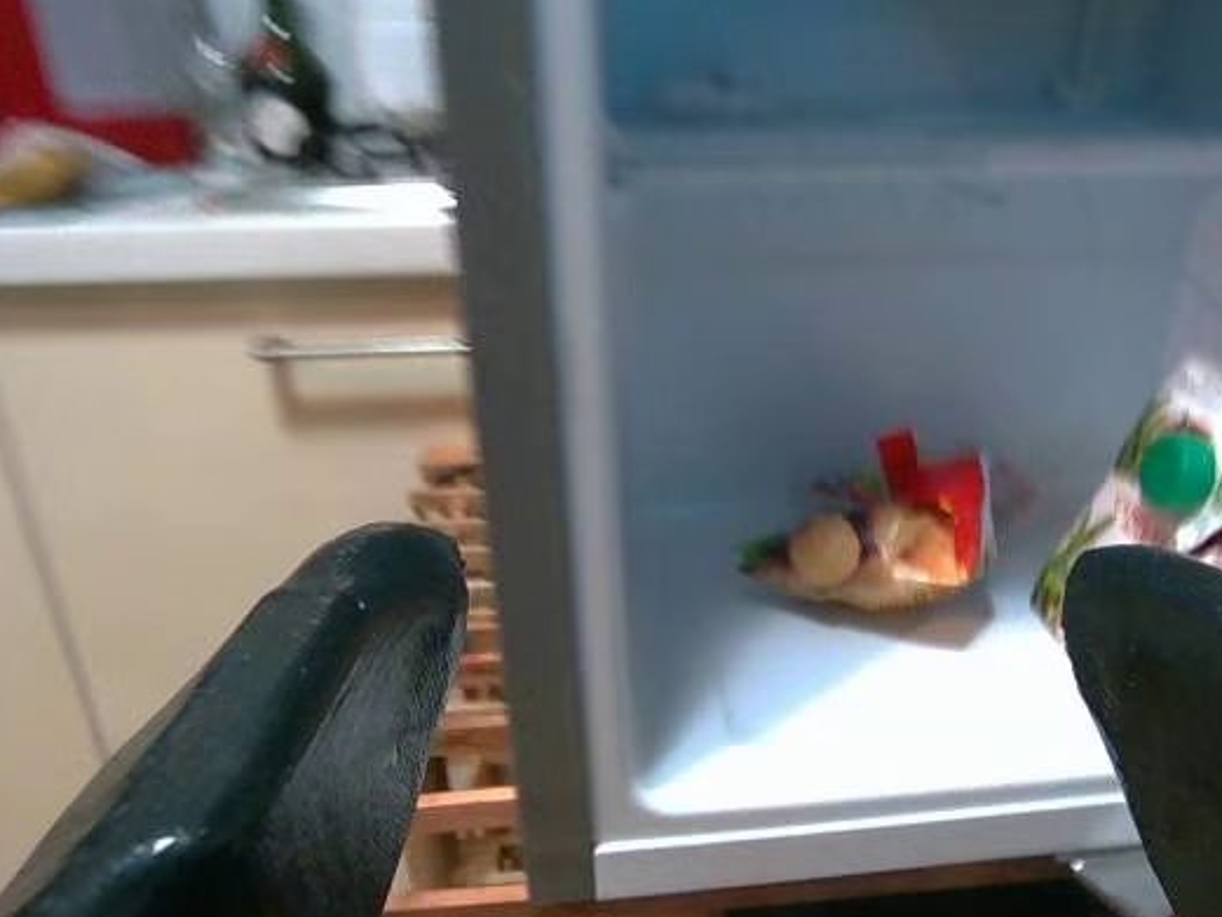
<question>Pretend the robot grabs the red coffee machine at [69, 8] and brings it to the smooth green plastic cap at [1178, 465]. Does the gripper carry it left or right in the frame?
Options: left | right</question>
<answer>right</answer>
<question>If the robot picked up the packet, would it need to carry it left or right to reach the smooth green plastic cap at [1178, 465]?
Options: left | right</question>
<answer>right</answer>
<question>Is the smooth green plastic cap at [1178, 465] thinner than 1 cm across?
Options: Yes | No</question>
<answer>No</answer>
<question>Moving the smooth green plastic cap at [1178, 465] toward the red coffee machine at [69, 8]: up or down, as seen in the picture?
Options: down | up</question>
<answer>up</answer>
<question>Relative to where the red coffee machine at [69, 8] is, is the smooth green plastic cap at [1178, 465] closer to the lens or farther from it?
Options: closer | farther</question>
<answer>closer</answer>
